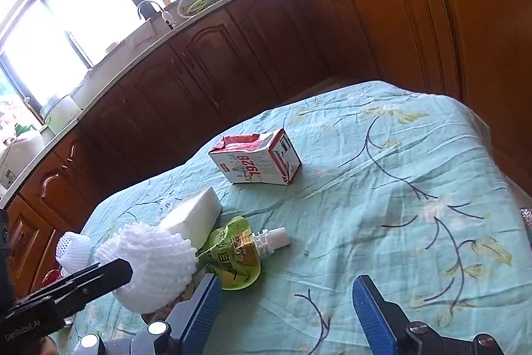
(1) Estimate the distance between the camera and the small carton. A rough figure will do.
Solution: approx. 24 cm
(2) open gripper how much for the small carton? A rough figure will do.
Solution: approx. 5 cm
